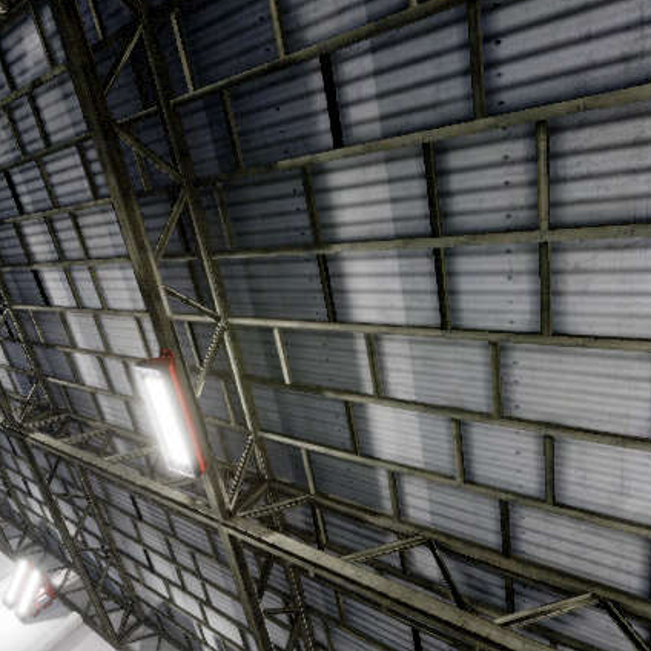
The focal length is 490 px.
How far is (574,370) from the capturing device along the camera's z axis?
4567mm

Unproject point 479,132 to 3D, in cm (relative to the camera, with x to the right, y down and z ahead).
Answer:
(130, -162, 430)

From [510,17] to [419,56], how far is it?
2.47ft

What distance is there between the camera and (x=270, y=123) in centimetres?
547

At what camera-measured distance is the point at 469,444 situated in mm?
5522

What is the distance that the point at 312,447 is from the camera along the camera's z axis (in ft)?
23.0

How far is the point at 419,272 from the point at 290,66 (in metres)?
2.45

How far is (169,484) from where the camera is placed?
8.33m

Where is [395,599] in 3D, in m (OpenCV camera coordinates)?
(0.77, 3.08, 5.41)

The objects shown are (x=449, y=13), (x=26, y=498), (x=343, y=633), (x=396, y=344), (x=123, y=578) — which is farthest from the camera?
(x=26, y=498)

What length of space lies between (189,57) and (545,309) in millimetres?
4795

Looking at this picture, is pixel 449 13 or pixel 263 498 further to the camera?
pixel 263 498

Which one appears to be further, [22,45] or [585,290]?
[22,45]

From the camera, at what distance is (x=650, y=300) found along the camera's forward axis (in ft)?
13.2

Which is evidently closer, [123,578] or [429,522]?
[429,522]

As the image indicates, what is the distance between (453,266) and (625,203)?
1468mm

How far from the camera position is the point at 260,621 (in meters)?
7.89

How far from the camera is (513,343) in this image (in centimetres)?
472

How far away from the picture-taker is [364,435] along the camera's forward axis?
6.41m

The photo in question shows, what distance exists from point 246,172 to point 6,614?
1831 centimetres

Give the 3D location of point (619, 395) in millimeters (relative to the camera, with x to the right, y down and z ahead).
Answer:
(2577, 626, 4424)

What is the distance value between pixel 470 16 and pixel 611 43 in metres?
1.04

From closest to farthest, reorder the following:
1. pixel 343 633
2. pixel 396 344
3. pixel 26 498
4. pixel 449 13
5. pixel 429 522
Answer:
pixel 449 13, pixel 396 344, pixel 429 522, pixel 343 633, pixel 26 498
